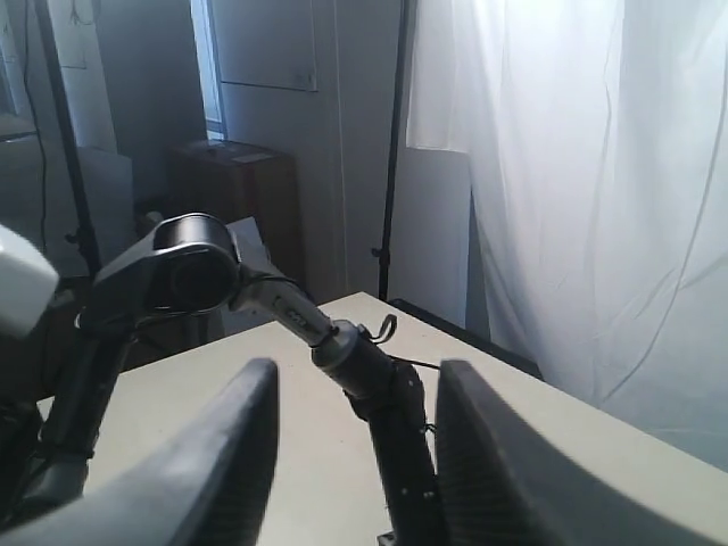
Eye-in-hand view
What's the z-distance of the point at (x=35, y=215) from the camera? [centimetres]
It's 210.7 cm away.
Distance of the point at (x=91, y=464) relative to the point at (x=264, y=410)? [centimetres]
roughly 86.4 cm
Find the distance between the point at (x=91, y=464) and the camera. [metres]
The depth is 0.824 m.
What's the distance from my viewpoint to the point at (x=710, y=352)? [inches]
Approximately 35.4 in.
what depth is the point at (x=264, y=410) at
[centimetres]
Depth: 10.0 cm.
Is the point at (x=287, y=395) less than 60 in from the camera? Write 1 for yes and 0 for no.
1
